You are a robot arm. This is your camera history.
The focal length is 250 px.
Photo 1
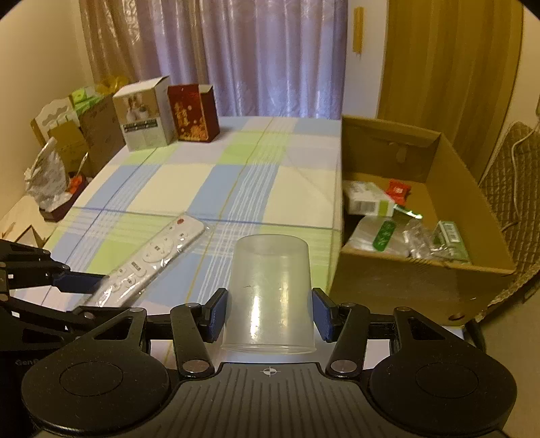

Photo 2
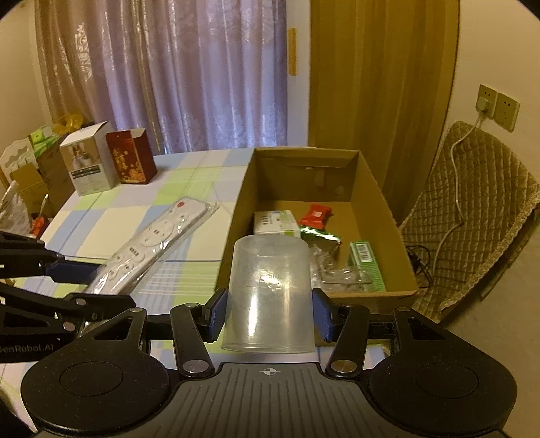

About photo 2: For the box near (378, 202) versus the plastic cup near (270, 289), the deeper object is the box.
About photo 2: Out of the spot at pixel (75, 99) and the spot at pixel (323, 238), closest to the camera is the spot at pixel (323, 238).
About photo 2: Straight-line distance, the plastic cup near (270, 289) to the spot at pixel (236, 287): 0.018 meters.
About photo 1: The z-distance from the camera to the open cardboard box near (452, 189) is 0.344 meters.
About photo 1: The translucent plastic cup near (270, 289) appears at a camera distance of 0.128 meters.
